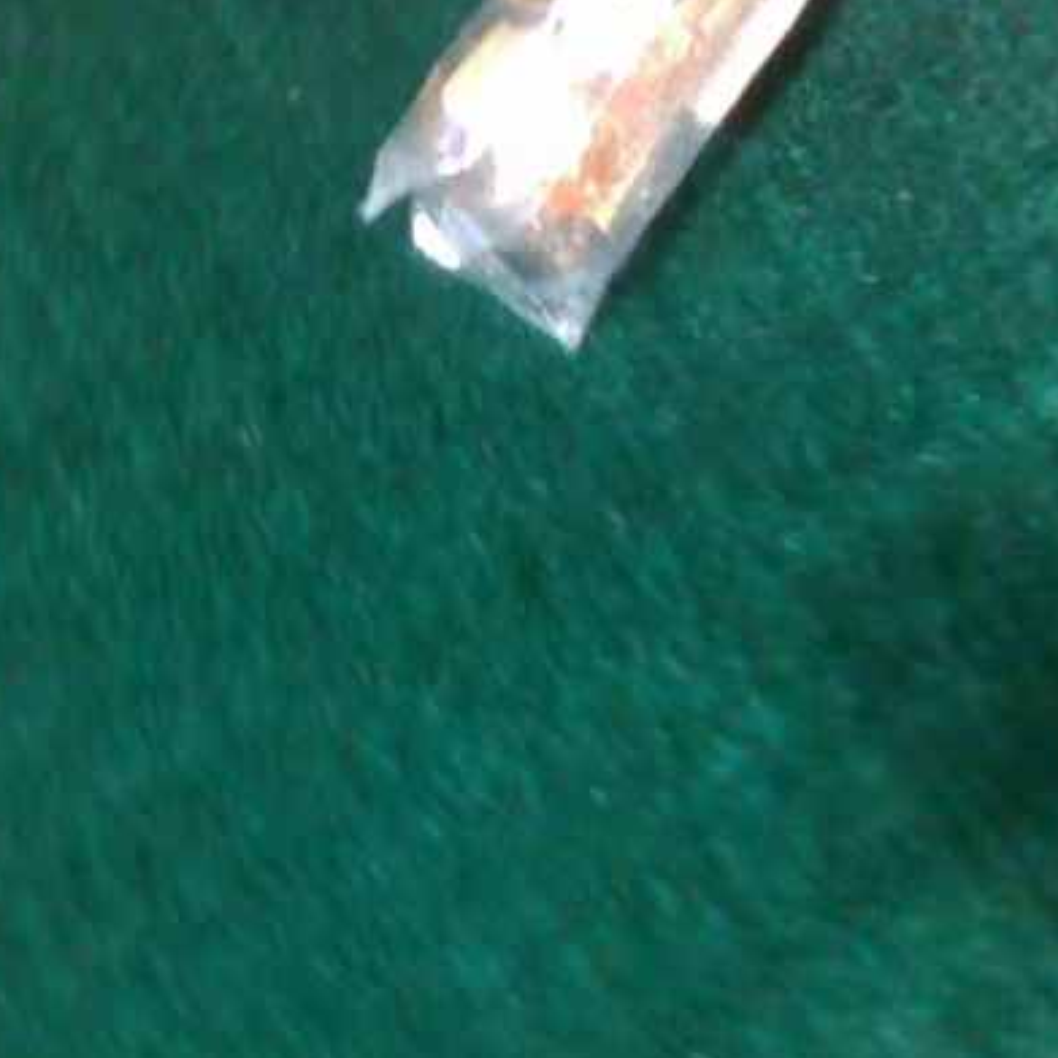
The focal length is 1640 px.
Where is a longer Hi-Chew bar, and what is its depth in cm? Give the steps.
Pixel: (542, 144)
Opposite edges: (483, 4), (699, 149)
Apparent span = √((699 − 483)² + (149 − 4)²) = 260 px
Physical span ≈ 4.6 cm
Depth = focal length × physical span / apparent span = 1640 × 4.6 / 260 = 29.0 cm
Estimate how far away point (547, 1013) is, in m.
0.320
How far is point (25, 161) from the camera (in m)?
0.334
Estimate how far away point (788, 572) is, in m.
0.305
